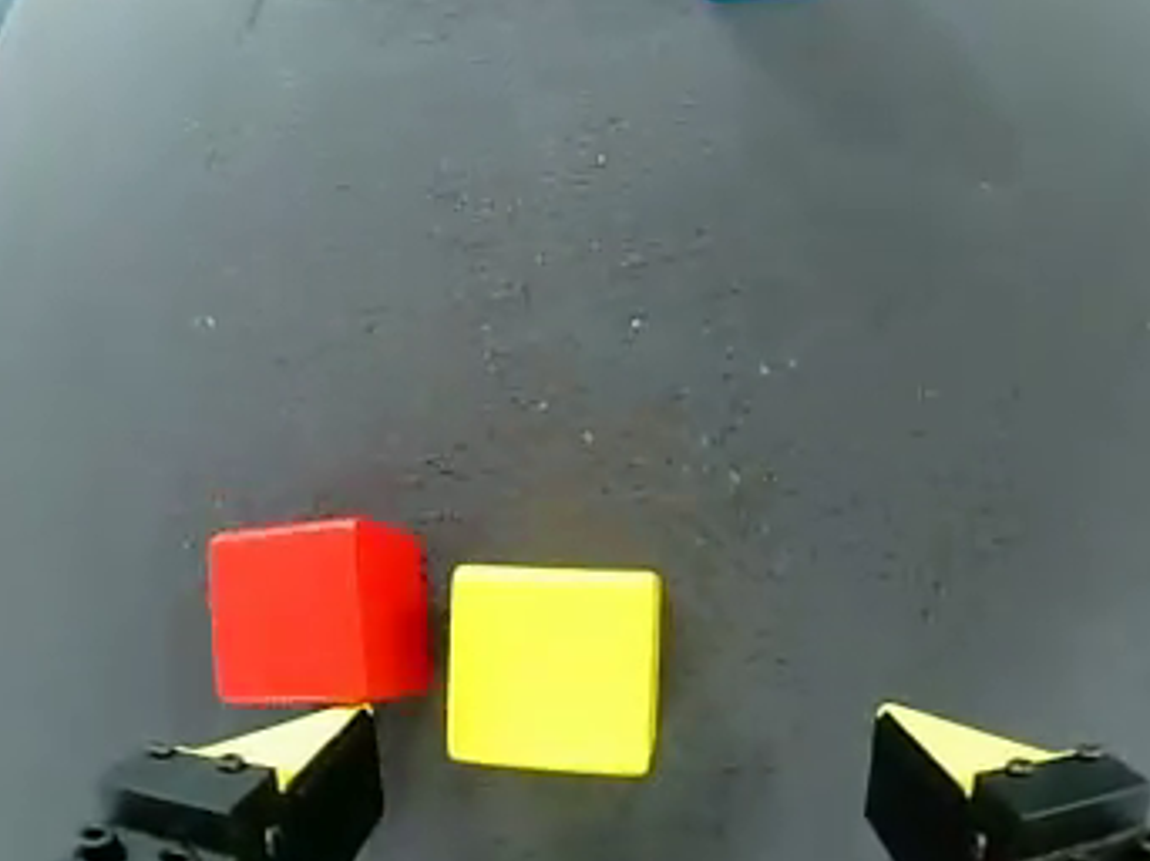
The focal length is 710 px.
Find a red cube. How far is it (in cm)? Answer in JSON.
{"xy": [314, 607], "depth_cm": 10.9}
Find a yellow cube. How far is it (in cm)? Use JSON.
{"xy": [556, 650], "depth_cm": 10.1}
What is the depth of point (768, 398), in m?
0.135
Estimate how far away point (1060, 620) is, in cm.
12.2
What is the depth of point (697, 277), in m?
0.141
